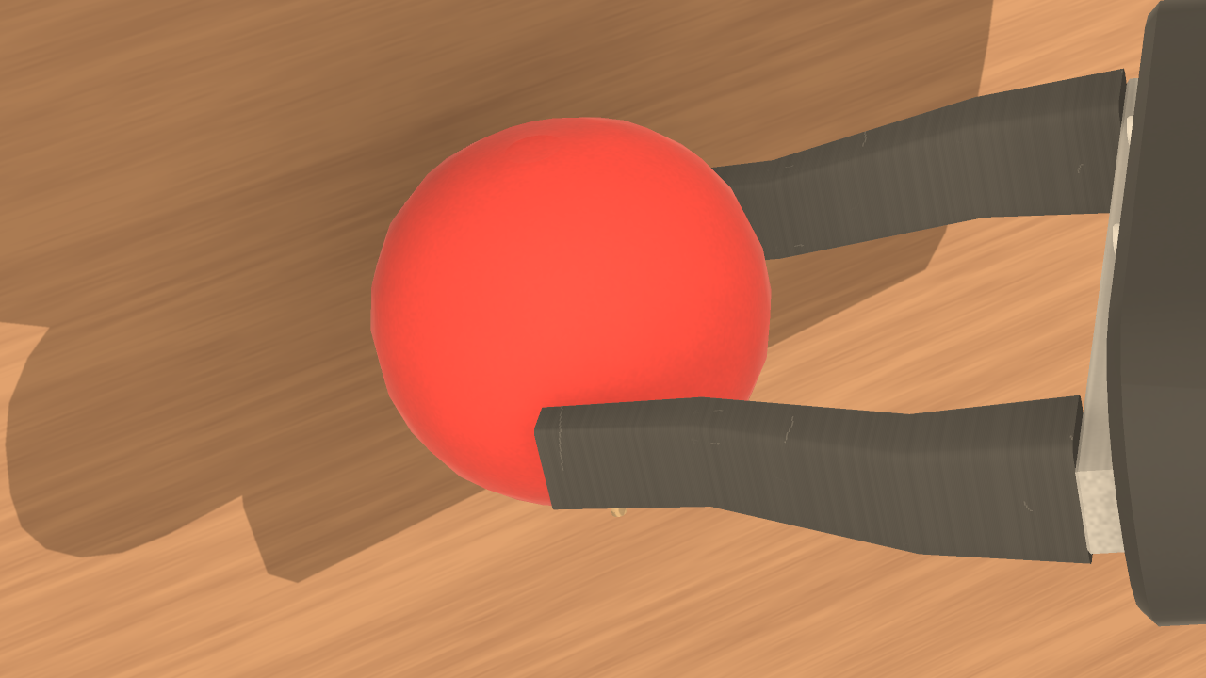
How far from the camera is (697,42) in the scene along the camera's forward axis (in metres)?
0.617

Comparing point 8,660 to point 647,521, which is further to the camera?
point 647,521

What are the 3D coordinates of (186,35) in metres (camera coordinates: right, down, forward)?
(-0.065, -0.047, 0.547)

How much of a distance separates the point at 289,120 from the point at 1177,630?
12.46 inches

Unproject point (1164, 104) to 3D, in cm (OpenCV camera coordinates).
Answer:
(8.7, -3.6, 54.6)

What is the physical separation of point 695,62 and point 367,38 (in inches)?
2.89

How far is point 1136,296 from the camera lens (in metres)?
0.499

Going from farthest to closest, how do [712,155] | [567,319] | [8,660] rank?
[712,155] > [8,660] > [567,319]

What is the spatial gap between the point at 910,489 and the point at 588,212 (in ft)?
0.234

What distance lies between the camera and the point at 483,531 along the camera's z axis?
0.645m

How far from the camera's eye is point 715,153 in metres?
0.634

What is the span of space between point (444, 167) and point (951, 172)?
0.089m

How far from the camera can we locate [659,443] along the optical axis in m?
0.532

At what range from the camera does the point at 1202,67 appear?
0.554m

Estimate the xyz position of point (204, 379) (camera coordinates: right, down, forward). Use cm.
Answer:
(-6.6, 0.7, 58.5)

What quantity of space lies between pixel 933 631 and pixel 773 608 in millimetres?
53

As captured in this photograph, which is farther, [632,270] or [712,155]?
[712,155]

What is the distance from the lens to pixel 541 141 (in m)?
0.559

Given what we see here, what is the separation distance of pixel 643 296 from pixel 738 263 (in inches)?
0.81

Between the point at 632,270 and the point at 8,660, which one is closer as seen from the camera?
the point at 632,270

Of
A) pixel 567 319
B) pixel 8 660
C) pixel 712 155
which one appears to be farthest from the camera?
pixel 712 155

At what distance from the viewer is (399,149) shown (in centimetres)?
58.6

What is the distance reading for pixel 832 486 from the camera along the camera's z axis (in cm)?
51.8
